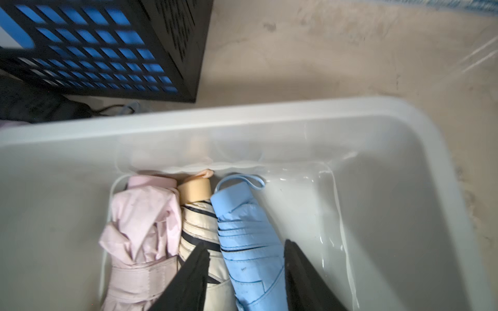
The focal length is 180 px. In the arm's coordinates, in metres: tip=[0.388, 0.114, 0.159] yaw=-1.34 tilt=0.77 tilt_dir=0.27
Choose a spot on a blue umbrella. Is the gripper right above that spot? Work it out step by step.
Blue umbrella: at (248, 237)
Where the gripper would land: (250, 234)
Offset right in the picture ≈ -0.003 m
Offset up in the picture ≈ -0.002 m
Picture right, in the arm's axes = (cos(yaw), sin(yaw)) = (cos(-1.34), sin(-1.34)) = (0.229, -0.973)
Picture up, in the arm's axes = (-sin(yaw), cos(yaw)) = (0.973, 0.229)
Move = offset right · picture right + offset up · picture up = -0.003 · (0.229, -0.973) + (-0.002) · (0.973, 0.229) = (-0.003, 0.002) m
Goal = tip + move = (0.388, 0.114) + (-0.003, 0.002) = (0.385, 0.116) m
Length of the move = √((-0.003)² + 0.002²) = 0.004 m
Lined up (within 0.02 m)? 0.004 < 0.02, so yes
